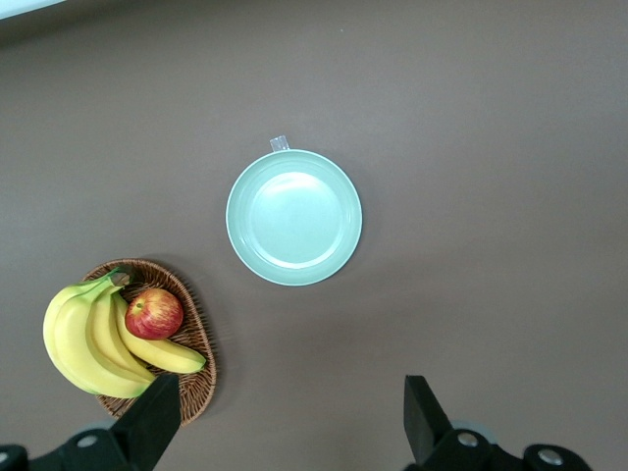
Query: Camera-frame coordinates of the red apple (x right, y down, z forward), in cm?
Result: (-22.9, 10.2, 53.1)
